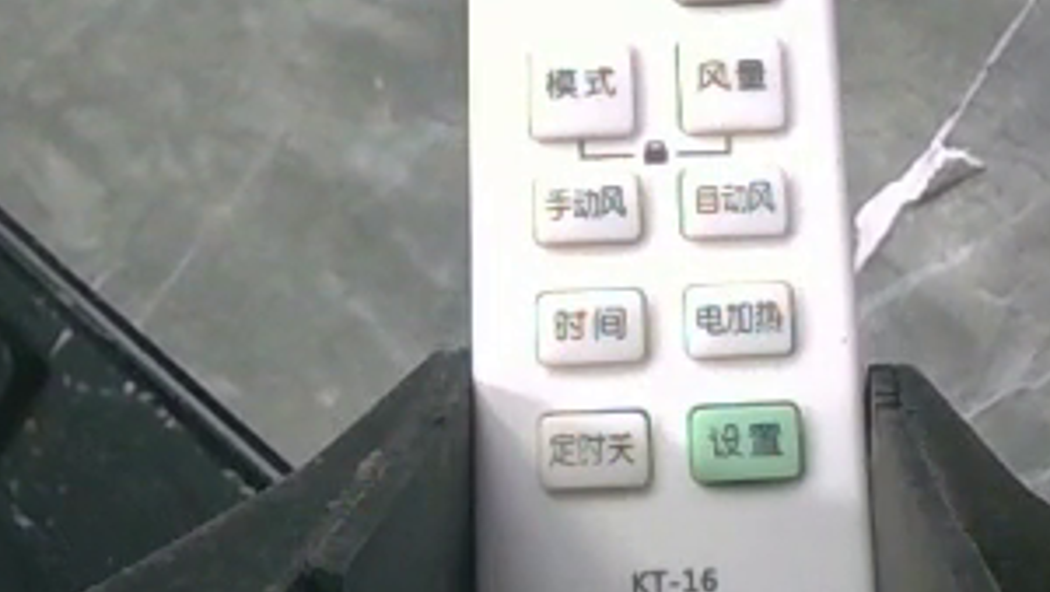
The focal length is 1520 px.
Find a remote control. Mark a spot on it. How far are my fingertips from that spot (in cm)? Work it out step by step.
Where the fingertips would meet: pixel (675, 391), depth ≈ 14.9 cm
Remote control: pixel (670, 467), depth ≈ 13.3 cm
Forward = object depth - fingertip depth = 13.3 - 14.9 = -1.6 cm
Right of the fingertips ≈ 0.0 cm
Down from the fingertips ≈ 0.5 cm
Straight-line distance = √(forward² + right² + down²) = √((-1.6)² + 0.0² + 0.5²) = 1.7 cm
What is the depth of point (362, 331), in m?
0.338
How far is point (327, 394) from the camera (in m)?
0.336
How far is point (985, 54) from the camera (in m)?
0.304
